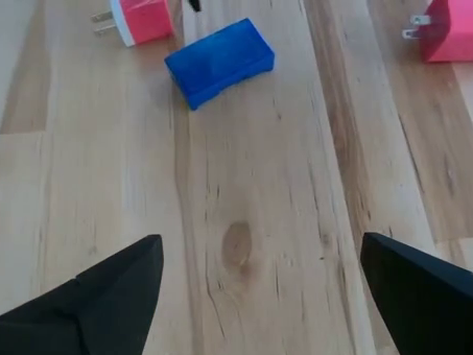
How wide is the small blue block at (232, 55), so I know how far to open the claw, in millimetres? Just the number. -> 34
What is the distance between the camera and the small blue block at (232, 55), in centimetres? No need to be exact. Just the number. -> 21
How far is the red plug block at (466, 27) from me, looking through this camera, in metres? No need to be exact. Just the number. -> 0.19
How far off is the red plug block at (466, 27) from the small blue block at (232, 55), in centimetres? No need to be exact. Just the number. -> 14
